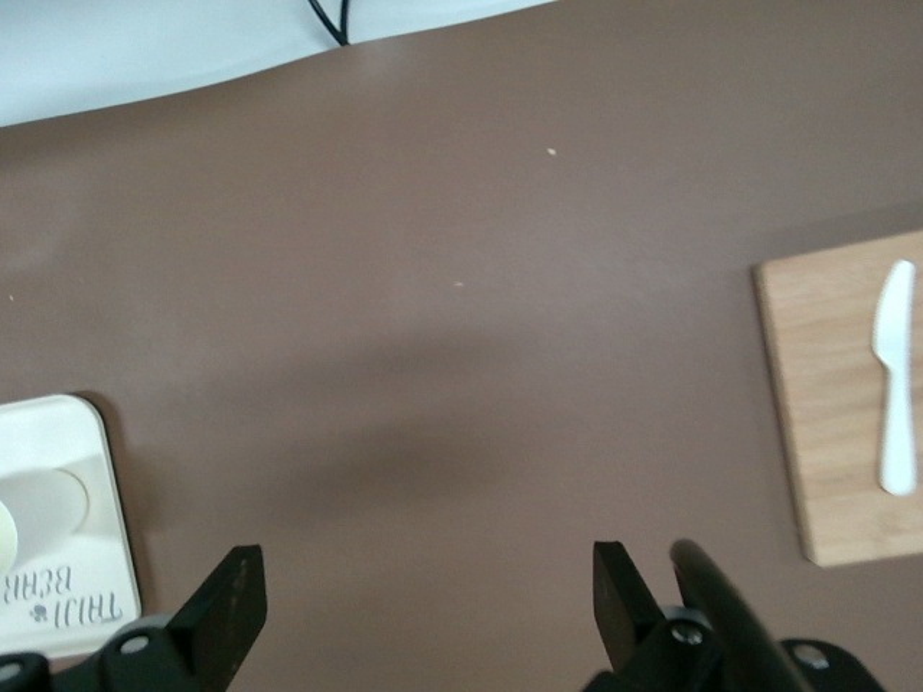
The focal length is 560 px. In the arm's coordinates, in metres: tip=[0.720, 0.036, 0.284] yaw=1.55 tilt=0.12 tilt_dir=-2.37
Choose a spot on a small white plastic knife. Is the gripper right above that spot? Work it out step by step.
Small white plastic knife: at (894, 378)
Spot straight below the gripper: (479, 410)
Gap right in the image ≈ 0.310 m
Gap up in the image ≈ 0.025 m
Image right, in the arm's axes = (cos(yaw), sin(yaw)) = (cos(1.55), sin(1.55)) = (0.021, 1.000)
Image up, in the arm's axes = (-sin(yaw), cos(yaw)) = (-1.000, 0.021)
Move = gap right × image right + gap up × image up = 0.310 × (0.021, 1.000) + 0.025 × (-1.000, 0.021) = (-0.018, 0.311) m
Goal = tip + move = (0.720, 0.036) + (-0.018, 0.311) = (0.702, 0.347) m
Distance to move = √((-0.018)² + 0.311²) = 0.312 m
Lined up (within 0.02 m)? 0.312 ≥ 0.02, so no
